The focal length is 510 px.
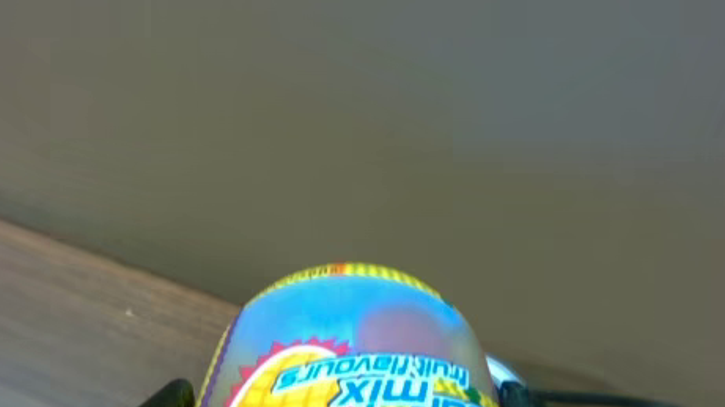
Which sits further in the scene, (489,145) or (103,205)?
(103,205)

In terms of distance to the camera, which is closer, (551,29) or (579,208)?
(551,29)

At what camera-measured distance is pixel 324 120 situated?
0.248 meters

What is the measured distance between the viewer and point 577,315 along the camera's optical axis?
0.854ft

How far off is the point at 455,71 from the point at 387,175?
6.1cm

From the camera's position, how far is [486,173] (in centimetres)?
23.6

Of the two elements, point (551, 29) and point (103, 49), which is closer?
point (551, 29)

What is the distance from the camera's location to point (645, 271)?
9.29 inches

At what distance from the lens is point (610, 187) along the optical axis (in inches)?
8.71

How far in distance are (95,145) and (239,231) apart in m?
0.102

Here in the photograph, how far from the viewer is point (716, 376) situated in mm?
253

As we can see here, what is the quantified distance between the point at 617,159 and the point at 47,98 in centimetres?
30.5

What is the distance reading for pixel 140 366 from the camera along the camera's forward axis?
275 mm

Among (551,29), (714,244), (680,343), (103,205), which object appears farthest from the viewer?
(103,205)

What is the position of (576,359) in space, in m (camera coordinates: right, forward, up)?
(0.115, 0.275, -0.084)

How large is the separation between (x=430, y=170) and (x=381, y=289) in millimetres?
159

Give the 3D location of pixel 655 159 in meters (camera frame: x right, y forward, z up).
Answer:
(0.118, 0.209, 0.018)

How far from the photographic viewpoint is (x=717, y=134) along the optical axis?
197 mm

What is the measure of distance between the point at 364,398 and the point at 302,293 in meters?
0.027

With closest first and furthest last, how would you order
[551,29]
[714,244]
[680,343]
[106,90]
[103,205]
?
1. [551,29]
2. [714,244]
3. [680,343]
4. [106,90]
5. [103,205]

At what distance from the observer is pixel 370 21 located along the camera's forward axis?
0.216m

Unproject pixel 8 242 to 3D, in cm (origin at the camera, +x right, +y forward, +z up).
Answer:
(-24.0, 33.6, -2.7)
